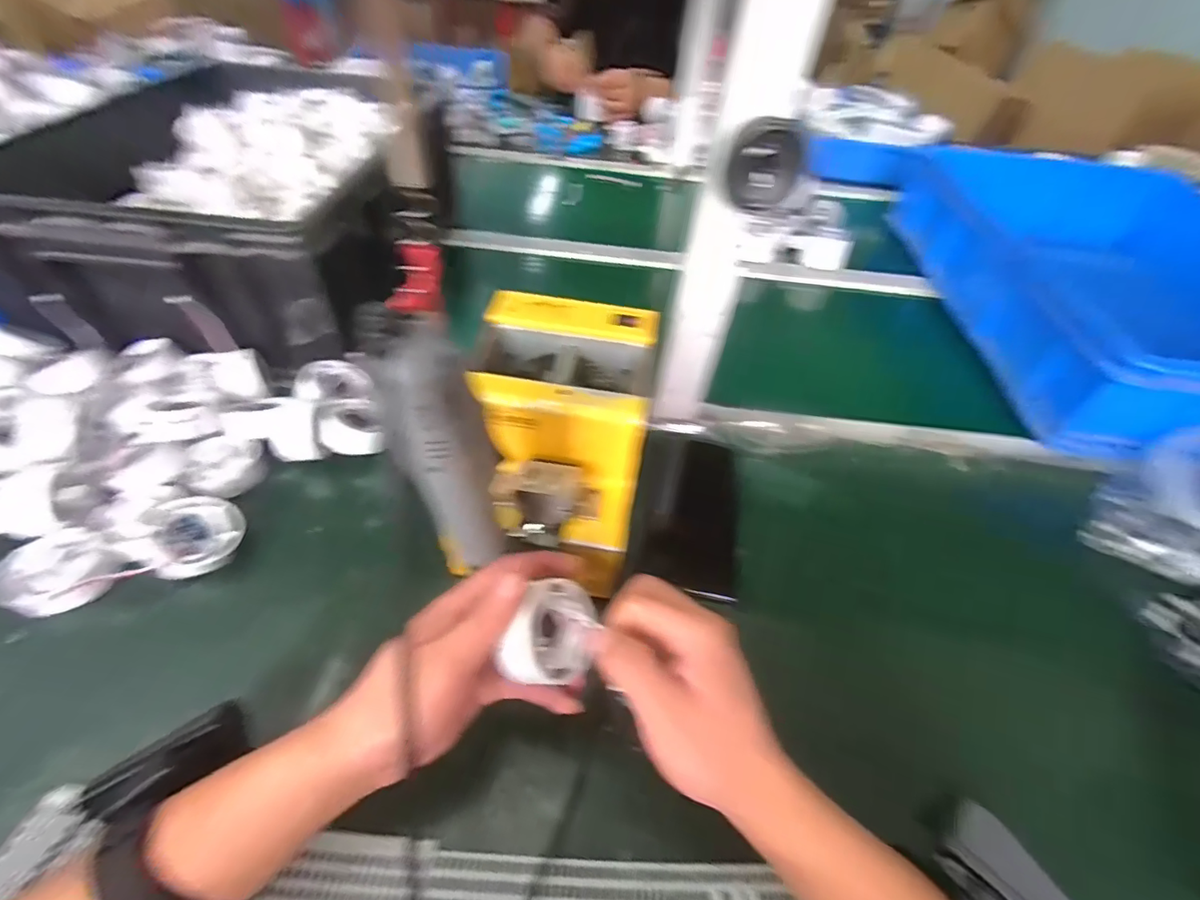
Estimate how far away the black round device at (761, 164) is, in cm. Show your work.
Opposite edges: (765, 116), (765, 212)
Physical size ≈ 5.9 cm
Apparent size = 212 - 116 = 96 px
Focal length ≈ 510 px
Distance from the camera = focal length × physical size / apparent size = 510 × 5.9 / 96 = 31.3 cm
